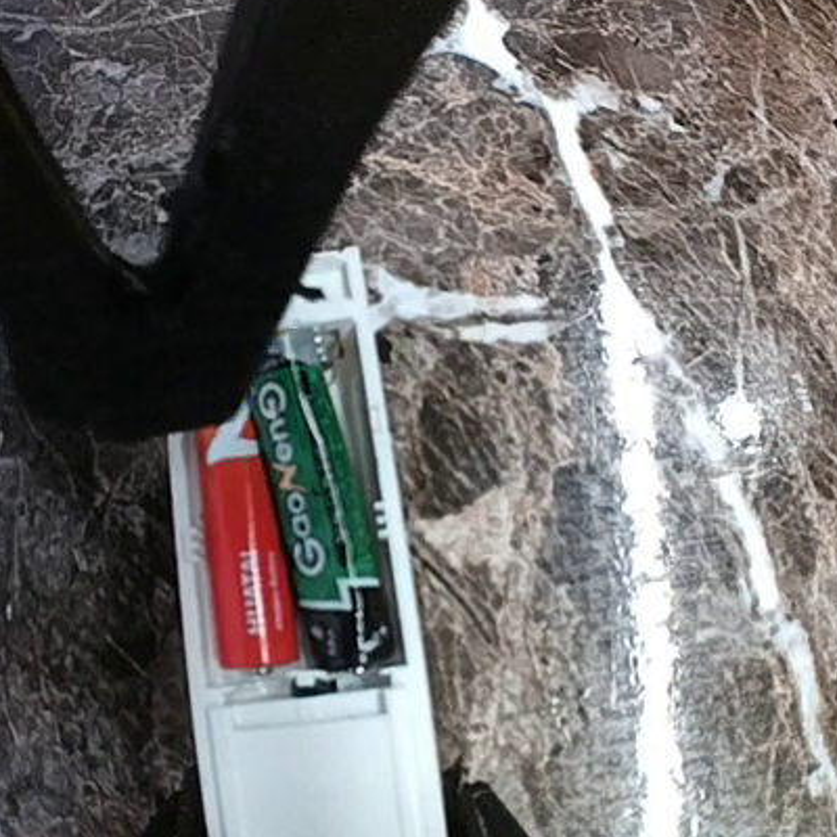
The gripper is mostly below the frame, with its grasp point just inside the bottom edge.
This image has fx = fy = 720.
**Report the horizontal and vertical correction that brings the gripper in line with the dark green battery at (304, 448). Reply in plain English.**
Move the gripper 0.4 centimeters to the left and 5.0 centimeters up.

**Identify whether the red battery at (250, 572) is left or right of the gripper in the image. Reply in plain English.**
Confirmed: left.

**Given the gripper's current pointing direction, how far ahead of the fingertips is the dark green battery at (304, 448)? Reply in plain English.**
1.9 centimeters in the pointing direction.

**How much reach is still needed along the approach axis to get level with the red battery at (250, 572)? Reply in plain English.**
1.0 centimeters ahead.

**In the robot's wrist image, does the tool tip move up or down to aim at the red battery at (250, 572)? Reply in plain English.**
I'd say up.

